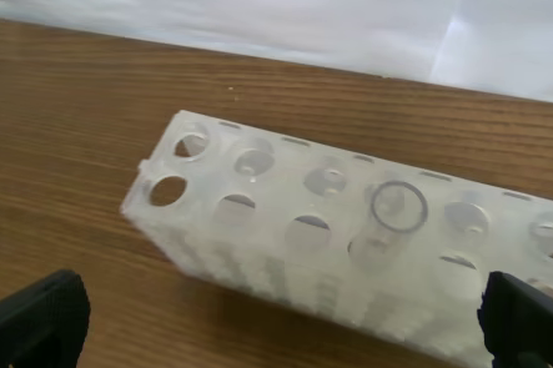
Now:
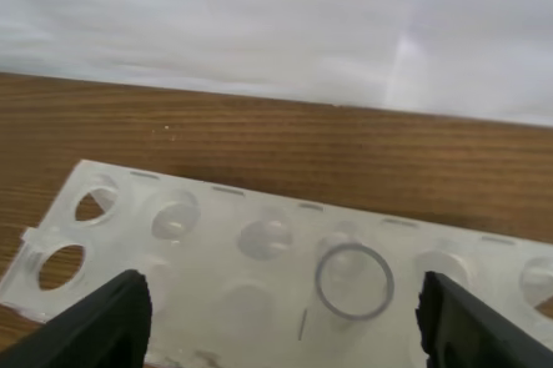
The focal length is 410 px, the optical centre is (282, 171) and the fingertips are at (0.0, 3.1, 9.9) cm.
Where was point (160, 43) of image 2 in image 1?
[230, 12]
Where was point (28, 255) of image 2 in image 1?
[143, 180]
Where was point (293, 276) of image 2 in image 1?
[347, 209]
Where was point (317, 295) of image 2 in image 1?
[370, 213]
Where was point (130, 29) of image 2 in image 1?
out of view
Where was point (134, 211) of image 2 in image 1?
[221, 153]
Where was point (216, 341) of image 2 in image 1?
[286, 252]
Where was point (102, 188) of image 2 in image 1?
[194, 135]
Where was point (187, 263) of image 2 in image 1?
[262, 196]
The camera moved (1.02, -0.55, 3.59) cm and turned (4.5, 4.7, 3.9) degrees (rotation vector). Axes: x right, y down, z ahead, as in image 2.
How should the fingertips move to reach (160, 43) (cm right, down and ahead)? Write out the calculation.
Match in image 1: (230, 12)
Lens distortion: small
With the camera's turn undone = (230, 12) rotated by (-4.5, -4.7, -3.9) degrees = (188, 51)
Disparity in x = 188 - 160 = 28 px
Pixels from centre = 188 - 282 = -94 px
Depth = (focal length · move right - pixels from centre · move ahead) / disparity = (410 · 1.02 - (-94) · 3.59) / 28 = (418.2 - (-337.46)) / 28 = 755.66 / 28 = 27.0 cm
Right of the camera = (x - centre x) · depth / focal length = (160 - 282) · 27.0 / 410 = -8.0 cm
Down from the camera = (y - centre y) · depth / focal length = (43 - 171) · 27.0 / 410 = -8.4 cm
Offset = (right, down, depth) - fingertips = (-8.0, -8.4, 27.0) - (0.0, 3.1, 9.9) = (-8.0, -11.5, 17.1) cm
Between the fingers? no
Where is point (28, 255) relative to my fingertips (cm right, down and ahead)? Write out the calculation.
Match in image 1: (143, 180)
Lens distortion: small
With the camera's turn undone = (143, 180) rotated by (-4.5, -4.7, -3.9) degrees = (106, 224)
Disparity in x = 106 - 28 = 78 px
Pixels from centre = 106 - 282 = -176 px
Depth = (focal length · move right - pixels from centre · move ahead) / disparity = (410 · 1.02 - (-176) · 3.59) / 78 = (418.2 - (-631.84)) / 78 = 1050.04 / 78 = 13.5 cm
Right of the camera = (x - centre x) · depth / focal length = (28 - 282) · 13.5 / 410 = -8.4 cm
Down from the camera = (y - centre y) · depth / focal length = (255 - 171) · 13.5 / 410 = 2.8 cm
Offset = (right, down, depth) - fingertips = (-8.4, 2.8, 13.5) - (0.0, 3.1, 9.9) = (-8.4, -0.3, 3.6) cm
Between the fingers? no
